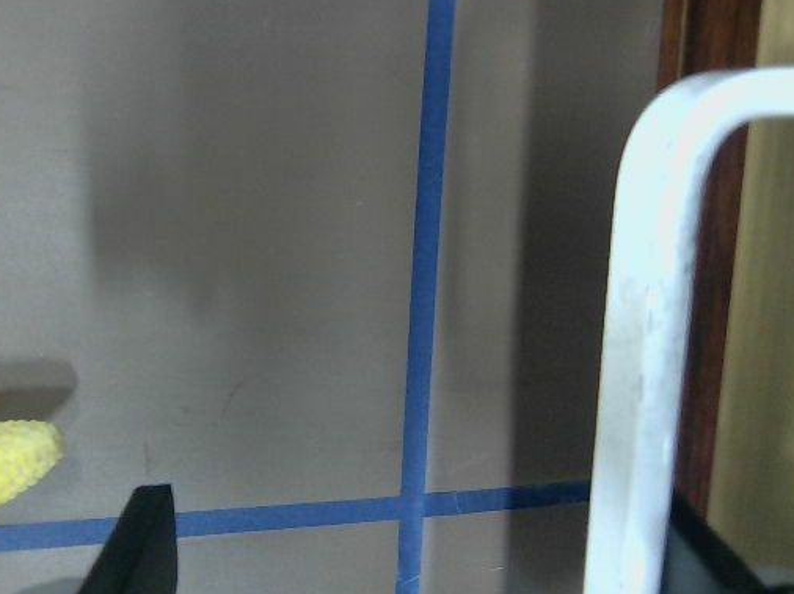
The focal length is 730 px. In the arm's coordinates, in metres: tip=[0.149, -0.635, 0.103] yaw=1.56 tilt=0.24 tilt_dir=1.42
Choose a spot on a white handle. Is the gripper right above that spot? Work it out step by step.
White handle: at (637, 326)
Going straight down, the gripper lands at: (300, 351)
Gap right in the picture ≈ 0.047 m
Gap up in the picture ≈ 0.040 m
Picture right, in the arm's axes = (cos(yaw), sin(yaw)) = (cos(1.56), sin(1.56)) = (0.011, 1.000)
Picture up, in the arm's axes = (-sin(yaw), cos(yaw)) = (-1.000, 0.011)
Move = gap right × picture right + gap up × picture up = 0.047 × (0.011, 1.000) + 0.040 × (-1.000, 0.011) = (-0.039, 0.047) m
New position = tip + move = (0.149, -0.635) + (-0.039, 0.047) = (0.110, -0.588) m
Distance to move = √((-0.039)² + 0.047²) = 0.061 m
Lined up (within 0.02 m)? 0.061 ≥ 0.02, so no
